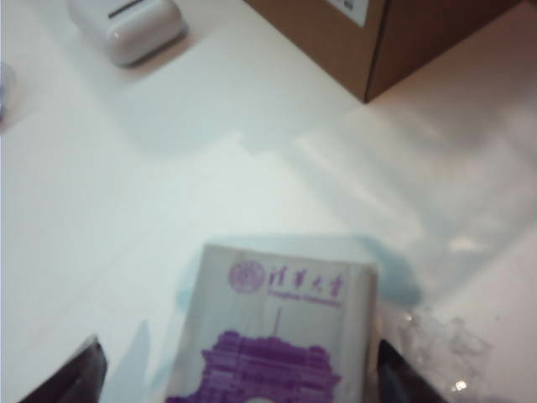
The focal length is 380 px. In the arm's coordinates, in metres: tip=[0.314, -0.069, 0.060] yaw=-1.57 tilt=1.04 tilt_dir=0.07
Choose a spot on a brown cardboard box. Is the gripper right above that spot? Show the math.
Brown cardboard box: at (394, 38)
Where the gripper would land: (241, 357)
Error right in the image ≈ 0.053 m
Error up in the image ≈ 0.115 m
Image right, in the arm's axes = (cos(yaw), sin(yaw)) = (cos(-1.57), sin(-1.57)) = (0.001, -1.000)
Image up, in the arm's axes = (-sin(yaw), cos(yaw)) = (1.000, 0.001)
Move = error right * image right + error up * image up = 0.053 * (0.001, -1.000) + 0.115 * (1.000, 0.001) = (0.115, -0.053) m
Target = tip + move = (0.314, -0.069) + (0.115, -0.053) = (0.429, -0.122) m
Length of the move = sqrt(0.115^2 + (-0.053)^2) = 0.127 m
Lined up (within 0.02 m)? 0.127 >= 0.02, so no
